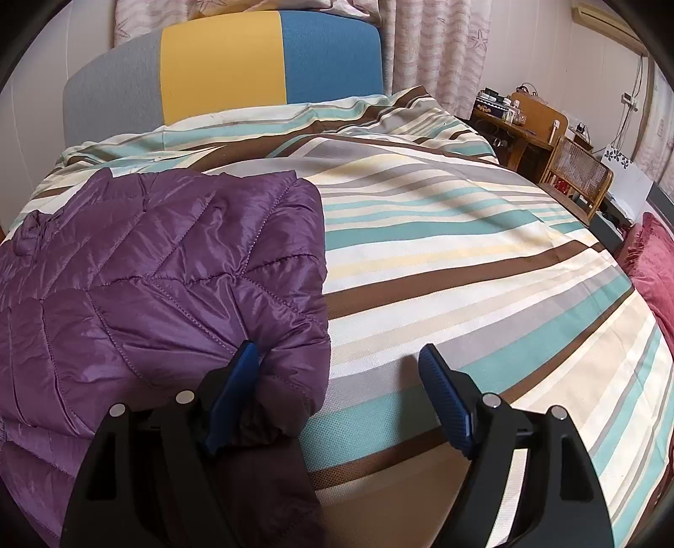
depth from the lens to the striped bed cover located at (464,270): 6.8 in
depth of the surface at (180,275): 4.9 in
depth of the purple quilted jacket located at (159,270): 4.9 in
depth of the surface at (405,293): 6.0 in
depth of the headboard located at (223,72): 20.4 in
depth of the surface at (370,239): 7.3 in
